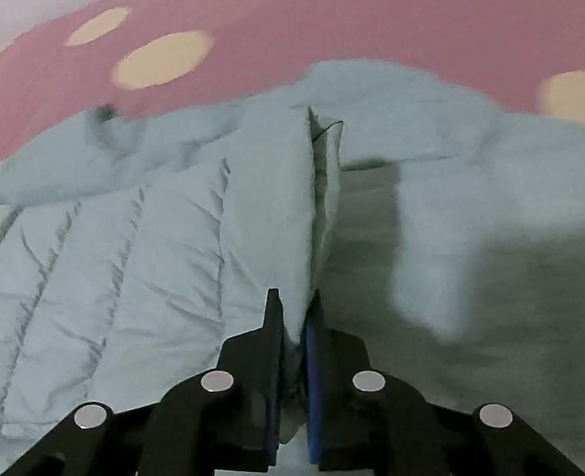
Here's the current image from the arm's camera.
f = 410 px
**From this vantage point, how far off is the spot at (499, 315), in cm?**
About 16.0 cm

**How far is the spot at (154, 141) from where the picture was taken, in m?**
About 0.281 m

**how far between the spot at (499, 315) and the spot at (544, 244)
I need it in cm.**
About 4.5 cm

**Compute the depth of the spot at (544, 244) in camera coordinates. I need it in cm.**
About 17.0 cm

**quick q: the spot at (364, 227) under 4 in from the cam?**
No

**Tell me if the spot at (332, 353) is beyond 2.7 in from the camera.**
Yes

